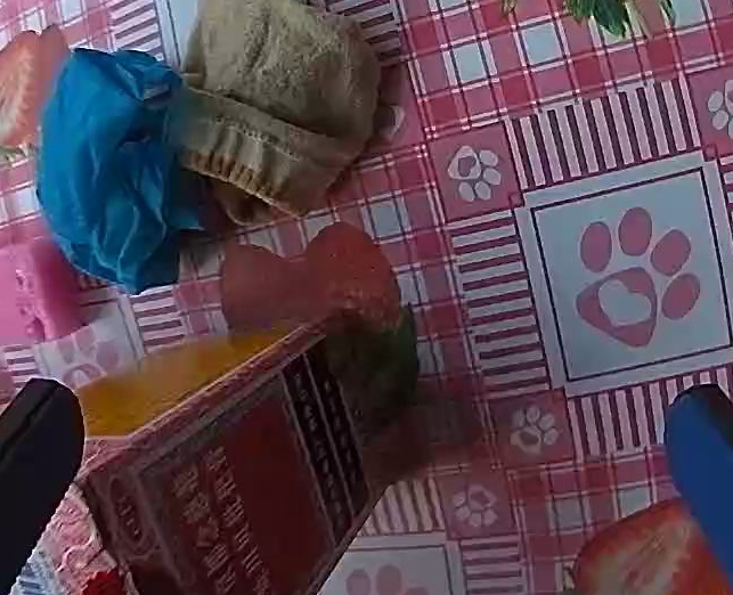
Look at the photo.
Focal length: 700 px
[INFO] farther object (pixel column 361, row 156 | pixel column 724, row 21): Pixel column 361, row 156
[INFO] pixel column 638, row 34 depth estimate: 0.207 m
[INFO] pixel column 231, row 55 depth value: 0.220 m
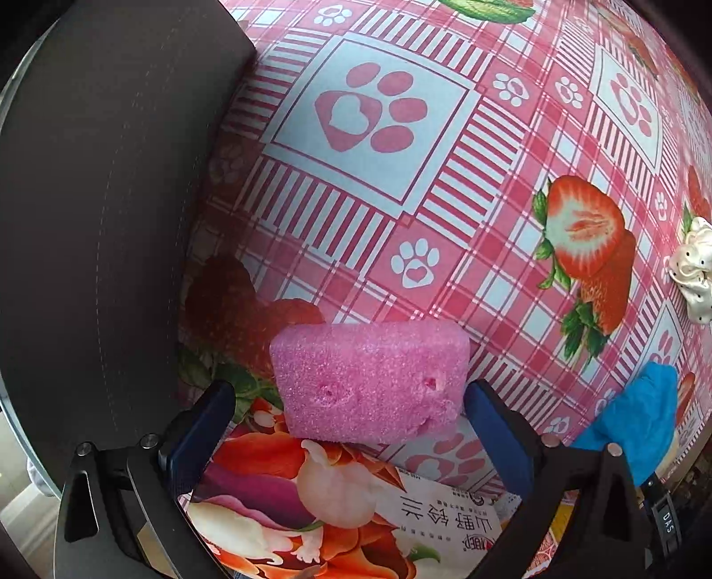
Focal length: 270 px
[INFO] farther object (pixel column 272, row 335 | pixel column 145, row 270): Pixel column 272, row 335
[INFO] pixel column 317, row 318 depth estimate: 0.111 m
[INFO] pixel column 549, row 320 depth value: 0.097 m
